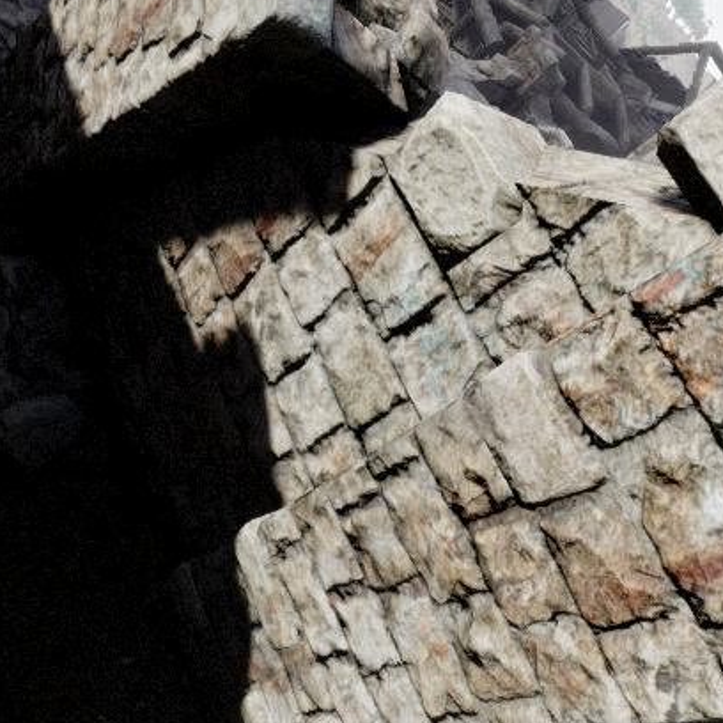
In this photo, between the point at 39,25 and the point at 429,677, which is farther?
the point at 39,25

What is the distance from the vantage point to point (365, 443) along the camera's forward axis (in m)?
3.08

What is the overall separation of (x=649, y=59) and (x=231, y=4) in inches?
1327

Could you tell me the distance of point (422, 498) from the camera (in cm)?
242

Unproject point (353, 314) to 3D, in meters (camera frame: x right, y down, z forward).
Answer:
(-0.05, -0.24, 3.03)

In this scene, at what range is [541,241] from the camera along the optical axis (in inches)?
91.6

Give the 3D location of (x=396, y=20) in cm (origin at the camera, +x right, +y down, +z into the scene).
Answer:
(19, -192, 335)

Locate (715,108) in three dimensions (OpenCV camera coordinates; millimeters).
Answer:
(1102, -782, 1887)

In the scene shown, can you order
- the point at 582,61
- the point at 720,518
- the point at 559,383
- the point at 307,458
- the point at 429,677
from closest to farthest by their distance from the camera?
1. the point at 720,518
2. the point at 559,383
3. the point at 429,677
4. the point at 307,458
5. the point at 582,61

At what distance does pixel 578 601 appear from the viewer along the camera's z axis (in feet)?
6.57

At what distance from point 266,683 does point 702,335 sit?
3094mm

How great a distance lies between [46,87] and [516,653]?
4857 mm

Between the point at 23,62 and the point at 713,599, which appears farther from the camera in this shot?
the point at 23,62

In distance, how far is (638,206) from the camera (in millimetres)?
2101

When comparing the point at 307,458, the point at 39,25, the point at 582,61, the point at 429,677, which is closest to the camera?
the point at 429,677

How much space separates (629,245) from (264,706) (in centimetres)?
329

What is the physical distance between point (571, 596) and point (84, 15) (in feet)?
14.8

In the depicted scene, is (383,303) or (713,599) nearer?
(713,599)

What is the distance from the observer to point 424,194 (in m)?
2.64

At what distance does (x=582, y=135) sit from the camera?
22462 millimetres

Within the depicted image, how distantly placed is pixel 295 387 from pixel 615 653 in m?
2.12

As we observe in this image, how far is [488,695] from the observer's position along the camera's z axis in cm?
230

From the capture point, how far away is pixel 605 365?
1.87m
